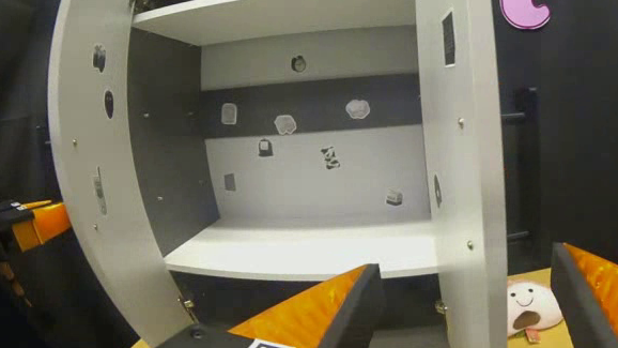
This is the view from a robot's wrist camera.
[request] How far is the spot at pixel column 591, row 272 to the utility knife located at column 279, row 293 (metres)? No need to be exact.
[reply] No utility knife in view
